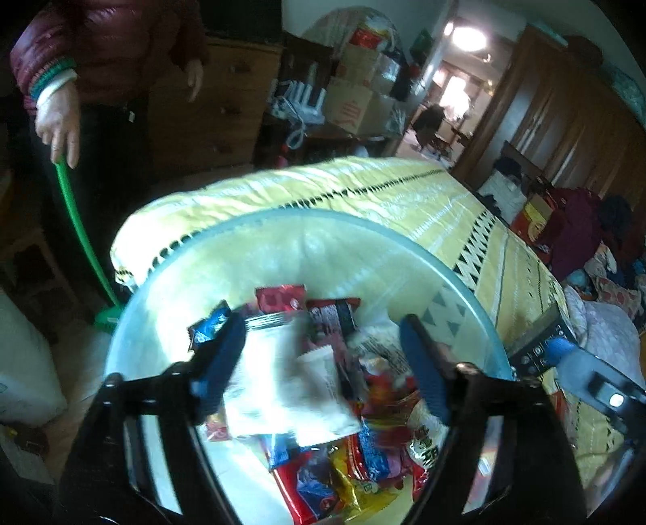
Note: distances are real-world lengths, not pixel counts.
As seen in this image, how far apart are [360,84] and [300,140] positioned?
2.070 ft

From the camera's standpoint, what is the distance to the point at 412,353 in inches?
3.36

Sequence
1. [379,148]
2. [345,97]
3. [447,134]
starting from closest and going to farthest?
1. [345,97]
2. [379,148]
3. [447,134]

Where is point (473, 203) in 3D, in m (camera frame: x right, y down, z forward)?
(0.735, -0.264, 1.004)

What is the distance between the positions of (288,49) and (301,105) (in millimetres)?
383

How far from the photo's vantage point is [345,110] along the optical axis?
137.7cm

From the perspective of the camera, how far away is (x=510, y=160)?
1.42m

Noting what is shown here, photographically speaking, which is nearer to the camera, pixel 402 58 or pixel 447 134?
pixel 402 58

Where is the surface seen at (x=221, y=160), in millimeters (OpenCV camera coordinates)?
(-435, -439, 995)

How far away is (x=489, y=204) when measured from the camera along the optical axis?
144.6 cm

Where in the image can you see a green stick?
[77, 214]

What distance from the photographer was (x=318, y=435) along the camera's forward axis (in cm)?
15.0

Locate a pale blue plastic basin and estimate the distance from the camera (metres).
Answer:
(464, 295), 0.248 metres

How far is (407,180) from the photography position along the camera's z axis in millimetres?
804

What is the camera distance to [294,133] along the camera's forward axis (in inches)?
44.18

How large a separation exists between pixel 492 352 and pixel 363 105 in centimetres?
152.3

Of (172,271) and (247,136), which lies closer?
(172,271)

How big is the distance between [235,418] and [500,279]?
780 mm

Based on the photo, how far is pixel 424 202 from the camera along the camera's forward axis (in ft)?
2.37
